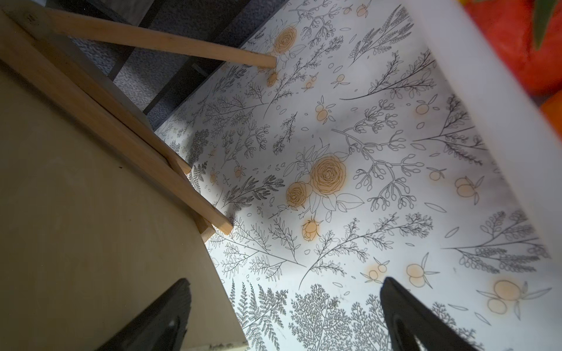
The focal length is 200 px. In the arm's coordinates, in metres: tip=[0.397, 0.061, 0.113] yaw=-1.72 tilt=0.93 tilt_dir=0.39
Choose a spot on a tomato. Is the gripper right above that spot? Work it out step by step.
Tomato: at (502, 18)
Spot straight below the gripper: (350, 268)
Error right in the picture ~ 0.106 m
Error up in the picture ~ 0.117 m
Picture right, in the arm's axes = (cos(yaw), sin(yaw)) = (cos(-1.72), sin(-1.72)) = (-0.149, -0.989)
Picture up, in the arm's axes = (-sin(yaw), cos(yaw)) = (0.989, -0.149)
Move = error right * picture right + error up * picture up = 0.106 * (-0.149, -0.989) + 0.117 * (0.989, -0.149) = (0.100, -0.122) m
Goal = tip + move = (0.397, 0.061) + (0.100, -0.122) = (0.497, -0.061) m
Distance to move = sqrt(0.100**2 + (-0.122)**2) = 0.158 m
Lined up (within 0.02 m)? 0.158 >= 0.02, so no
